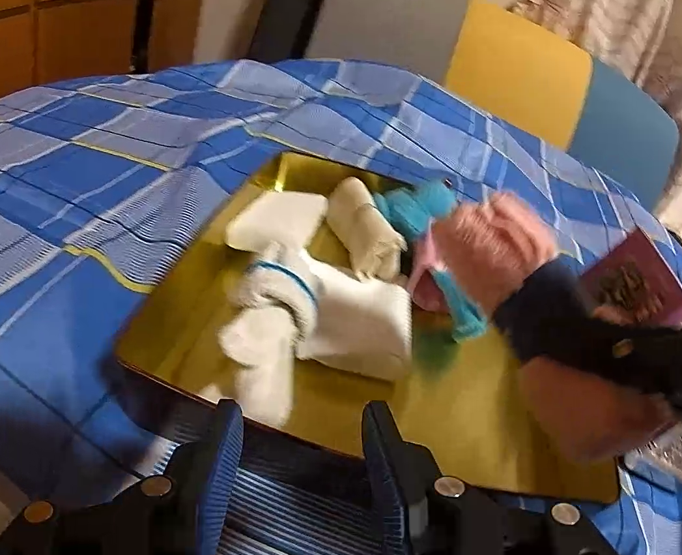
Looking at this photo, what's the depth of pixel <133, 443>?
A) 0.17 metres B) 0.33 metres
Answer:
A
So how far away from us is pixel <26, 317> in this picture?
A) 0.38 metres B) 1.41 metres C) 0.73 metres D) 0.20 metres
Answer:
D
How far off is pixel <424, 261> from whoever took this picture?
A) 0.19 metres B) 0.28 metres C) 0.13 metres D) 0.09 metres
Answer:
B
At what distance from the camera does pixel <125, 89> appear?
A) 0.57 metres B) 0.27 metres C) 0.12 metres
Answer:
A
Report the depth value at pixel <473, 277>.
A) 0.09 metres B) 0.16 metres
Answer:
B
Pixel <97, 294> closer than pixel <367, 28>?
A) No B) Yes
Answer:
B
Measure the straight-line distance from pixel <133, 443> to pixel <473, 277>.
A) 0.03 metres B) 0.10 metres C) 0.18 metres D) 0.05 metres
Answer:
C
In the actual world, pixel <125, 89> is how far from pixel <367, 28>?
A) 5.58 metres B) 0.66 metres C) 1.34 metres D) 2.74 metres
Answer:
B
